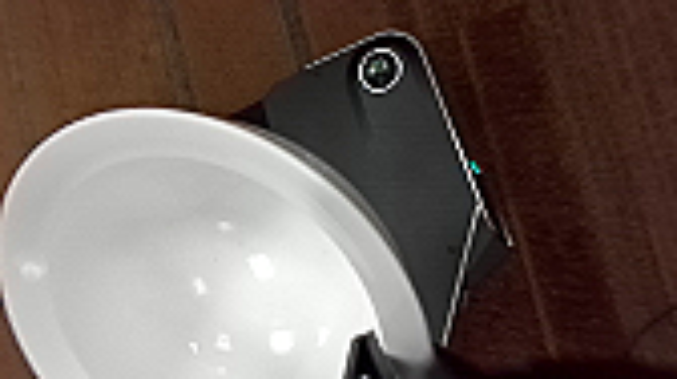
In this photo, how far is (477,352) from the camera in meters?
0.695

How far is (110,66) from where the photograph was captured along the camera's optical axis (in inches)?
38.92

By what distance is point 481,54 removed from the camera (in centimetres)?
67.2

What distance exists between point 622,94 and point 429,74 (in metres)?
0.390

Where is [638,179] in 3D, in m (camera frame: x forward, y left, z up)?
(0.605, -0.501, 0.017)

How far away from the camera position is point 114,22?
97.8cm

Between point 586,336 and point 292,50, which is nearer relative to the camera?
point 586,336

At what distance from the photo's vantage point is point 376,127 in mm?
477

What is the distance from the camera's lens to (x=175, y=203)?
153 mm

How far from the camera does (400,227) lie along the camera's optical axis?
1.501ft

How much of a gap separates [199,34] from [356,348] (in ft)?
3.084

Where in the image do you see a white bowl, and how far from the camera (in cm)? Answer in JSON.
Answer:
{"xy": [183, 251], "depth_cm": 16.0}

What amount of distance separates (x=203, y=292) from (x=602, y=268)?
69.8 cm

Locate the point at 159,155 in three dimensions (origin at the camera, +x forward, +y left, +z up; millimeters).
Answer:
(140, 69, 13)

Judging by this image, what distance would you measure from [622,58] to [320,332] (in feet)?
2.355

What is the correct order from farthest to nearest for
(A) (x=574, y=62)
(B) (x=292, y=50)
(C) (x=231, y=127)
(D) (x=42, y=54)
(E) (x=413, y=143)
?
(D) (x=42, y=54), (B) (x=292, y=50), (A) (x=574, y=62), (E) (x=413, y=143), (C) (x=231, y=127)

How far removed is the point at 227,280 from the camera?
159 millimetres

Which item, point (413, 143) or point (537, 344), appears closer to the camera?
point (413, 143)
